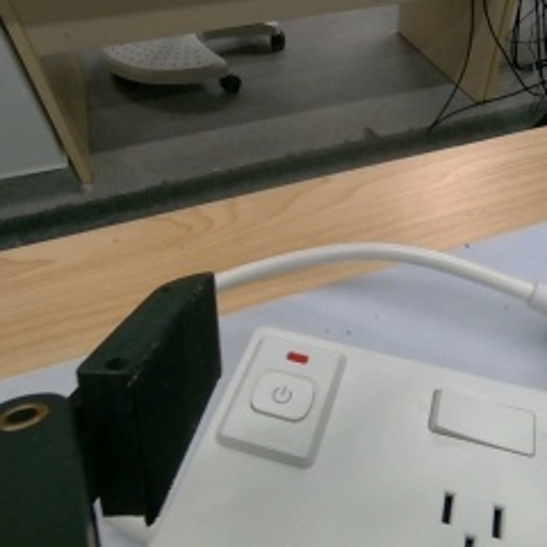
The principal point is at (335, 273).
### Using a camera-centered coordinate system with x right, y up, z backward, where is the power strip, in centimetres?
[1.0, -5.0, -13.9]

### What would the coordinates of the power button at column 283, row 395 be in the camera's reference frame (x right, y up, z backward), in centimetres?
[-1.6, -3.6, -14.7]

